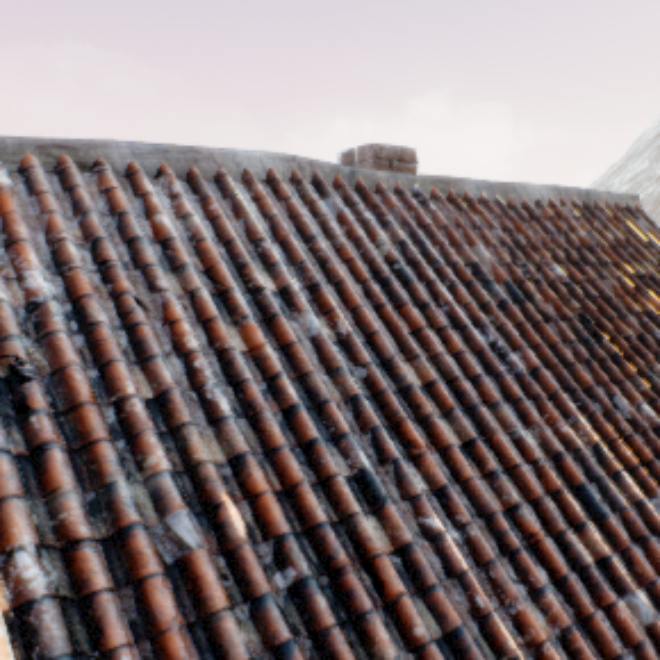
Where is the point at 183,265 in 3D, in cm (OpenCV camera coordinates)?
(-77, -34, 425)

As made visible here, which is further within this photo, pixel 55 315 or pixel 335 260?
pixel 335 260

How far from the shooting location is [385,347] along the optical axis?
431 centimetres

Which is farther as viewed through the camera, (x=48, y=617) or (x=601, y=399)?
(x=601, y=399)

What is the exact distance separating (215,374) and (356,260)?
4.77 ft

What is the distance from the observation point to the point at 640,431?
4674 millimetres

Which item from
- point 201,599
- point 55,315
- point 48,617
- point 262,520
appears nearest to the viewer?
point 48,617

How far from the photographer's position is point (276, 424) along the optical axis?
11.9 ft

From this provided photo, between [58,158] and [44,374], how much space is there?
63.8 inches

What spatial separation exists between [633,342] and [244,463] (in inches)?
140

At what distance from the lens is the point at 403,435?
3876 mm

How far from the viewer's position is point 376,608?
3099 mm

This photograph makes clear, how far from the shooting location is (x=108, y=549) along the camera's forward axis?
9.70 feet

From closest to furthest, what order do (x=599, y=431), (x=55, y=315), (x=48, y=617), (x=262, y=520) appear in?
1. (x=48, y=617)
2. (x=262, y=520)
3. (x=55, y=315)
4. (x=599, y=431)

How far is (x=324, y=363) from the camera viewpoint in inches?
162

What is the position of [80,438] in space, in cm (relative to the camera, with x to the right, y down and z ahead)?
(-101, 46, 327)

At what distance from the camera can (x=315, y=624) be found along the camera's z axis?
9.62 ft

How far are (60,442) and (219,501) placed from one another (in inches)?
26.7

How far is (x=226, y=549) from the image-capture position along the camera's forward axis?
308 centimetres

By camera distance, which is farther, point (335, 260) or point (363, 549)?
point (335, 260)

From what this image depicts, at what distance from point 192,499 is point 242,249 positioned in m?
1.78

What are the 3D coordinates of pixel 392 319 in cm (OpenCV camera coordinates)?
(41, -6, 453)

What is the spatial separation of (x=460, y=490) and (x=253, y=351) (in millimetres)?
1317
